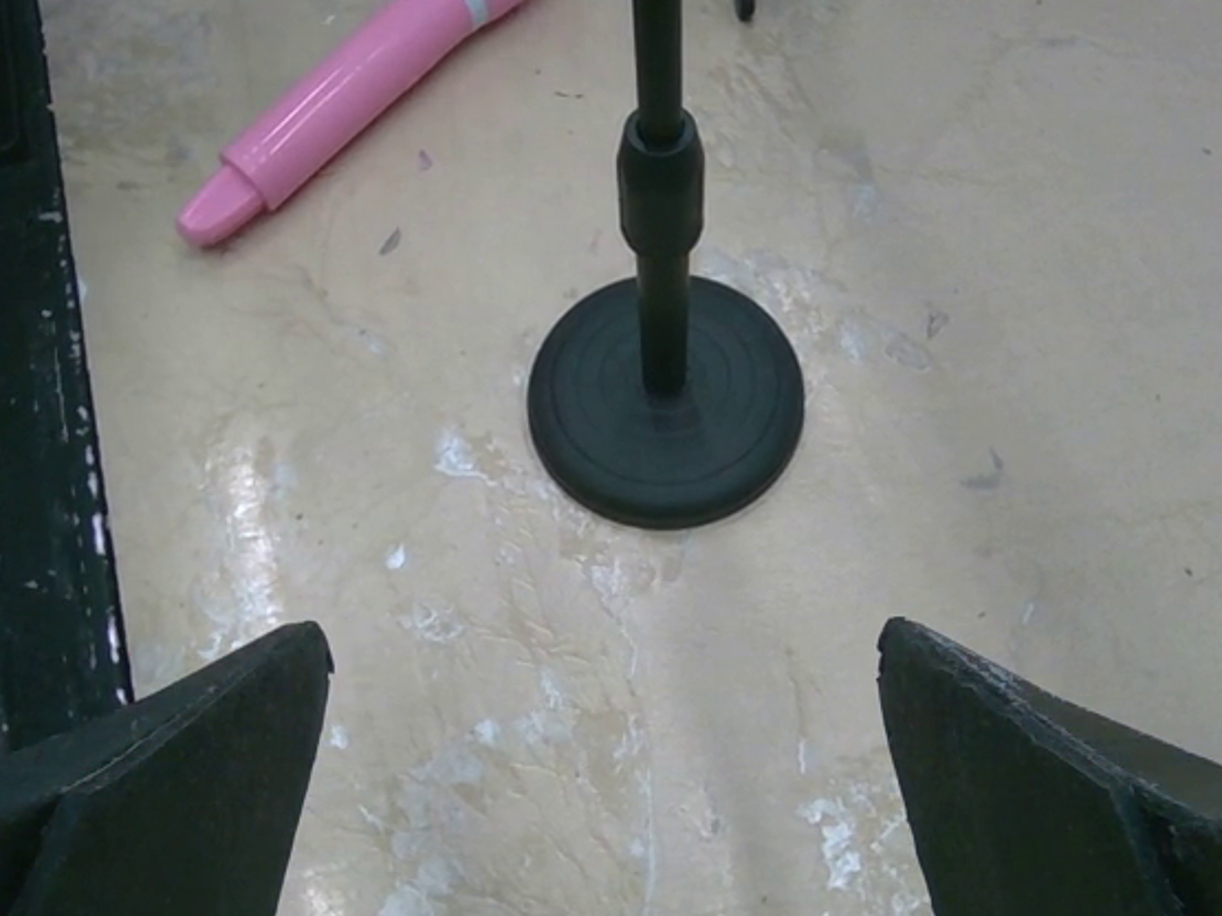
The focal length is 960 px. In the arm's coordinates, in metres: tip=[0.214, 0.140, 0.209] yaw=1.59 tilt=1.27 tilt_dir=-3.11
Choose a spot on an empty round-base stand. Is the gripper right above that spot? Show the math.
Empty round-base stand: pixel (666, 395)
Where the gripper would land: (634, 858)
Error right in the picture ≈ 0.016 m
Error up in the picture ≈ 0.168 m
Picture right, in the arm's axes = (cos(yaw), sin(yaw)) = (cos(1.59), sin(1.59)) = (-0.019, 1.000)
Picture up, in the arm's axes = (-sin(yaw), cos(yaw)) = (-1.000, -0.019)
Move = error right * picture right + error up * picture up = 0.016 * (-0.019, 1.000) + 0.168 * (-1.000, -0.019) = (-0.168, 0.013) m
Goal = tip + move = (0.214, 0.140) + (-0.168, 0.013) = (0.046, 0.153) m
Length of the move = sqrt((-0.168)^2 + 0.013^2) = 0.169 m
Lined up (within 0.02 m)? 0.169 >= 0.02, so no
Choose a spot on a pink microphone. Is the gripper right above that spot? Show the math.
Pink microphone: pixel (351, 97)
Where the gripper would land: (634, 858)
Error right in the picture ≈ -0.119 m
Error up in the picture ≈ 0.318 m
Picture right, in the arm's axes = (cos(yaw), sin(yaw)) = (cos(1.59), sin(1.59)) = (-0.019, 1.000)
Picture up, in the arm's axes = (-sin(yaw), cos(yaw)) = (-1.000, -0.019)
Move = error right * picture right + error up * picture up = -0.119 * (-0.019, 1.000) + 0.318 * (-1.000, -0.019) = (-0.316, -0.125) m
Goal = tip + move = (0.214, 0.140) + (-0.316, -0.125) = (-0.102, 0.015) m
Length of the move = sqrt((-0.316)^2 + (-0.125)^2) = 0.340 m
Lined up (within 0.02 m)? 0.340 >= 0.02, so no
